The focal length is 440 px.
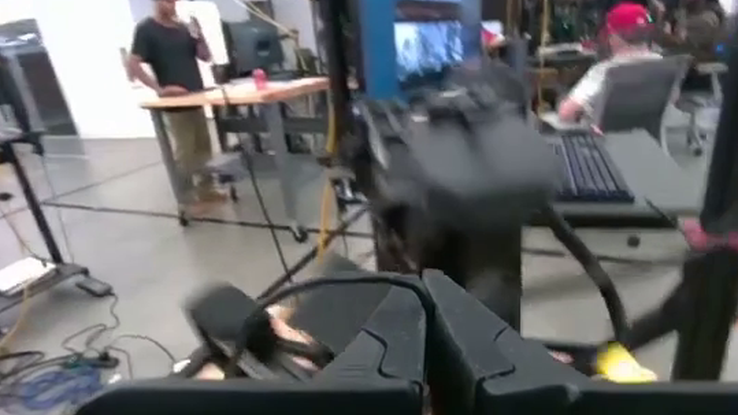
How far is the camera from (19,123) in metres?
2.308

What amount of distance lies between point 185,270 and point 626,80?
108.42 inches

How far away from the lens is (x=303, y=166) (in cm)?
330.0

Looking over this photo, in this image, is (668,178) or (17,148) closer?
(668,178)

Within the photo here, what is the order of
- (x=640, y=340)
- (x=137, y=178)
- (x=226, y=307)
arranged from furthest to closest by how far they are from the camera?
(x=137, y=178), (x=640, y=340), (x=226, y=307)

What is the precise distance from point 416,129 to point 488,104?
0.131 ft

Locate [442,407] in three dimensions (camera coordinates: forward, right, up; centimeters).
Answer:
(8.4, 1.4, -3.9)

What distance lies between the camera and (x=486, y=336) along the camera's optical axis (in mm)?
71

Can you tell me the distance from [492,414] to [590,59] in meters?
3.370

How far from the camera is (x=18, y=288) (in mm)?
2505

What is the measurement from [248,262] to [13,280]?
4.309ft

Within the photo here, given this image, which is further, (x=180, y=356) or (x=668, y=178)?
(x=180, y=356)

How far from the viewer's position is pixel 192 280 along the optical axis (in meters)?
2.711

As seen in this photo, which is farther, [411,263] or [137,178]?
[137,178]

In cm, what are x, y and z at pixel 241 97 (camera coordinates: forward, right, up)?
(278.2, -78.5, 67.6)

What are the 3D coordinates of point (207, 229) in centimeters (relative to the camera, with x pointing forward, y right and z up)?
(343.8, -123.9, -17.0)

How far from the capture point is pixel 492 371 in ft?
0.199

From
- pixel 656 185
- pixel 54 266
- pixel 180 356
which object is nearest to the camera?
pixel 656 185

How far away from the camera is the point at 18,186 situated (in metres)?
2.580

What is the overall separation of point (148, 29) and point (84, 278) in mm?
1715

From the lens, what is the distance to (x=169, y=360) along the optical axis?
2.013 metres

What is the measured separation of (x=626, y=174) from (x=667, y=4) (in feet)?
12.775

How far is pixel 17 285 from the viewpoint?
2512 mm
